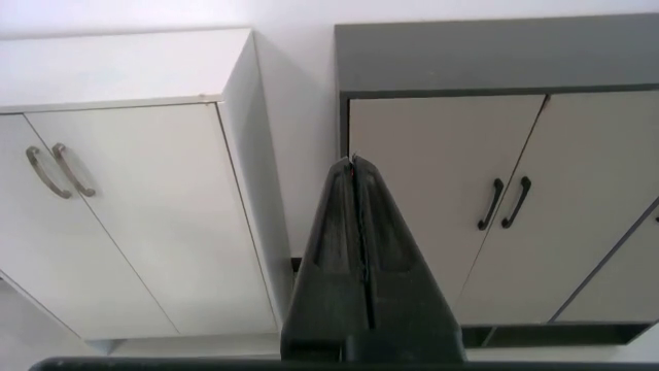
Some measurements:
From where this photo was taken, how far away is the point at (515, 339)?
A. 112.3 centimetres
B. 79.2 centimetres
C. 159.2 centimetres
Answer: A.
